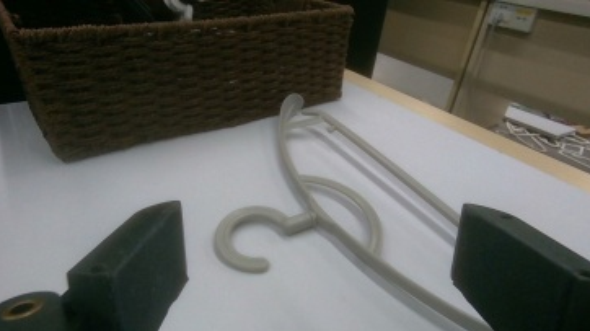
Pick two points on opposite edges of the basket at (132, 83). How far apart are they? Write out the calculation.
Physical size: about 37.5 cm
Edges: (22, 80), (341, 80)
Size in the image = 341 - 22 = 319 px
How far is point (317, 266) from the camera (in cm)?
26.4
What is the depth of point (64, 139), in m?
0.343
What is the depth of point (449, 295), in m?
0.248
